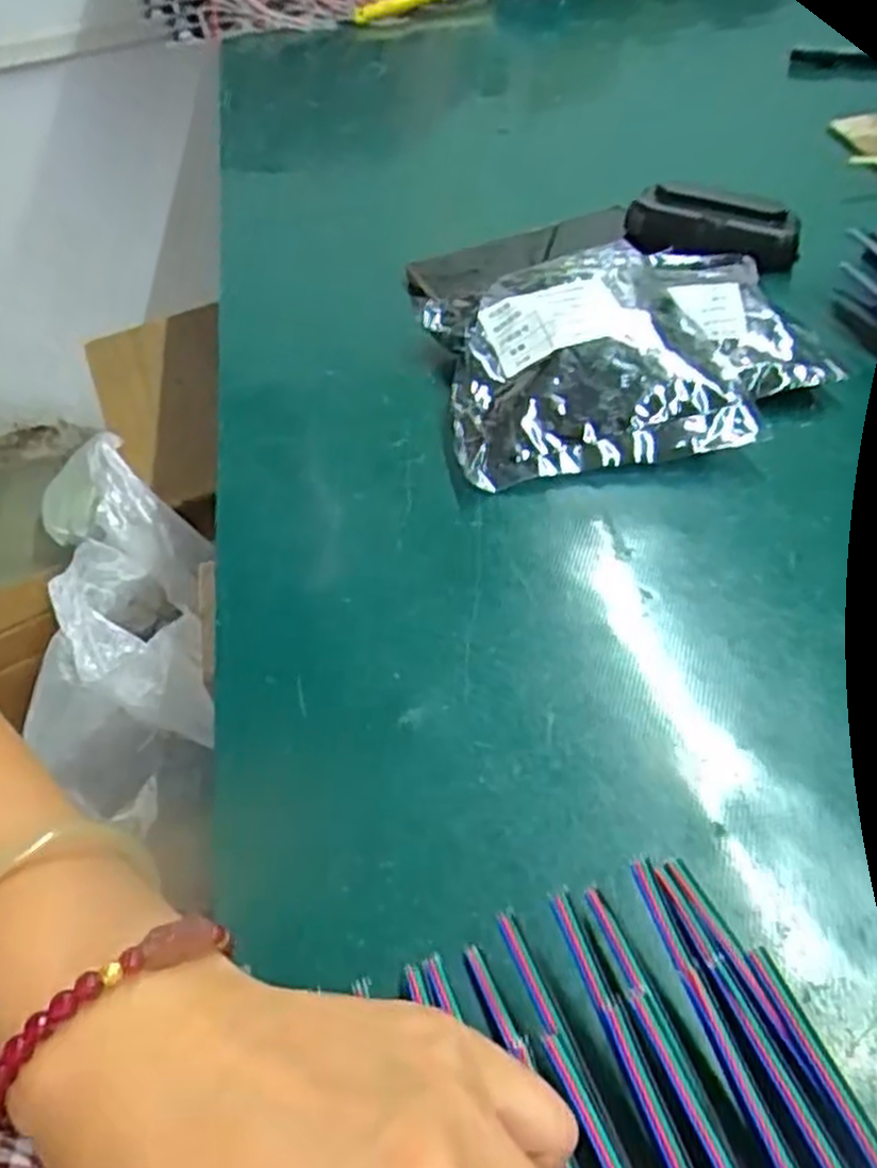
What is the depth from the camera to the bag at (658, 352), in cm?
45.1
